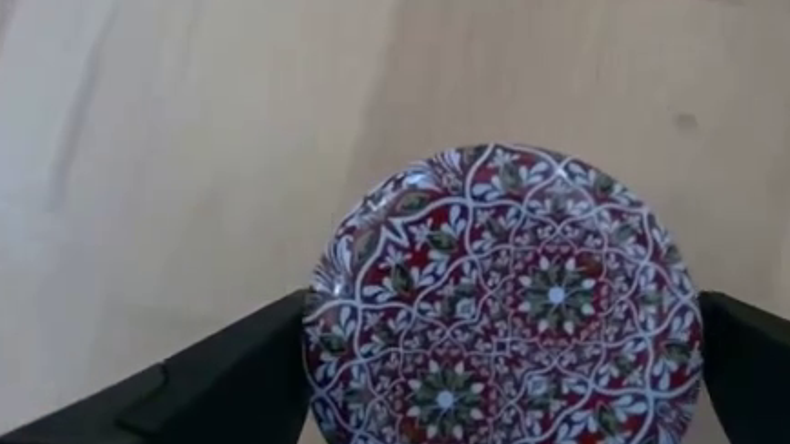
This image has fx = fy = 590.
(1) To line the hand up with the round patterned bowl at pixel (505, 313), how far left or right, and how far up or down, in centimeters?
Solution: 0 centimetres left, then 1 centimetre up
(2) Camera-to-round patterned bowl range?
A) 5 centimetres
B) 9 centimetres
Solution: B)
